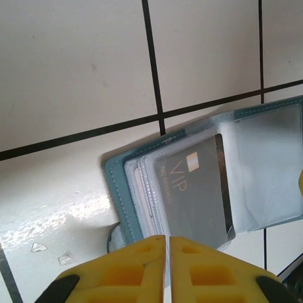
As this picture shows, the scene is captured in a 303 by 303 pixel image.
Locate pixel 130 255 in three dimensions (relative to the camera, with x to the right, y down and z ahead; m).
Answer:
(-0.006, 0.030, 0.074)

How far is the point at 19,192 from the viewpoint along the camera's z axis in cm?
12.4

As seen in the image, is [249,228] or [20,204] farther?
[249,228]

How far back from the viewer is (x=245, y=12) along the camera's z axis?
0.593ft

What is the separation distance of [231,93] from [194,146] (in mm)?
57

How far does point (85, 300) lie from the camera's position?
0.180 feet

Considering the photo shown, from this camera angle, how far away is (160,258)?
0.237 feet

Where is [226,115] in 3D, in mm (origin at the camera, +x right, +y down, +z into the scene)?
(53, -25, 182)

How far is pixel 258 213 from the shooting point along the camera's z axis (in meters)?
0.227

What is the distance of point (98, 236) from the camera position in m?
0.150

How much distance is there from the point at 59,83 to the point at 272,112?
5.73 inches

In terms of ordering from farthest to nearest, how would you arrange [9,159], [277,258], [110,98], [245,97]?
[277,258] > [245,97] > [110,98] > [9,159]

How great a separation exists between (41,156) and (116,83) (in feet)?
0.176

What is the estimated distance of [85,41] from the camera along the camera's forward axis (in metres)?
0.128

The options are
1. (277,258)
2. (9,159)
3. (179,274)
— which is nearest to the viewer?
(179,274)

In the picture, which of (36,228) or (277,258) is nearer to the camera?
(36,228)

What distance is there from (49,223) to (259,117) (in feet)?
0.509

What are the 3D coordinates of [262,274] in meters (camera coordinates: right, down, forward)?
(0.028, 0.031, 0.062)

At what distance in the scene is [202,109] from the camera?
17.5 centimetres

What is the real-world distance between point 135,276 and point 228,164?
0.139 meters

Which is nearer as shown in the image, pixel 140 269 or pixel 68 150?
pixel 140 269

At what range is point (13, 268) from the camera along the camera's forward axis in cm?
12.8

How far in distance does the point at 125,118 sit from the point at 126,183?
0.119 ft
